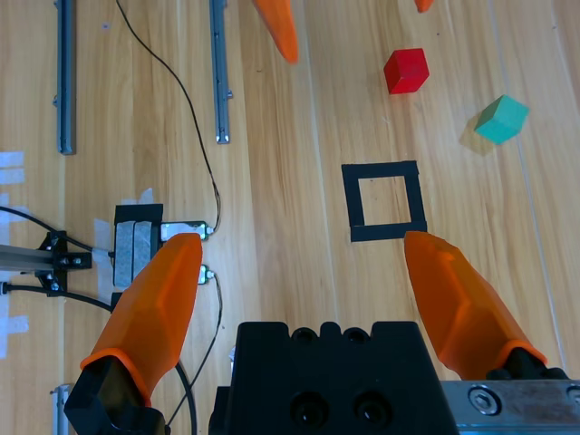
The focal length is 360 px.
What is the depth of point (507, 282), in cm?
45.9
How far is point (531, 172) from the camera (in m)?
0.488
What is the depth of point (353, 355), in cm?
7.5
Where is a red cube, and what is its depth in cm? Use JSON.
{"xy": [404, 72], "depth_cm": 45.1}
